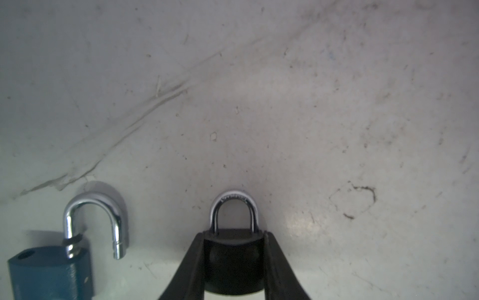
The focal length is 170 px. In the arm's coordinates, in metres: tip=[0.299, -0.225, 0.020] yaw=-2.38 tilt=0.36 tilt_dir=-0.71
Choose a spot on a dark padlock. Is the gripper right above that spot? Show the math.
Dark padlock: pixel (233, 247)
Spot straight below the gripper: (233, 245)
Offset right in the image: about 0.001 m
Offset up in the image: about 0.006 m
Image right, in the arm's axes = (cos(yaw), sin(yaw)) = (cos(-2.38), sin(-2.38)) = (-0.724, -0.690)
Image up, in the arm's axes = (-sin(yaw), cos(yaw)) = (0.690, -0.724)
Move = offset right * image right + offset up * image up = 0.001 * (-0.724, -0.690) + 0.006 * (0.690, -0.724) = (0.003, -0.005) m
New position = tip + move = (0.299, -0.225) + (0.003, -0.005) = (0.302, -0.230) m
Length of the move = sqrt(0.003^2 + (-0.005)^2) = 0.006 m
Lined up (within 0.02 m)? 0.006 < 0.02, so yes
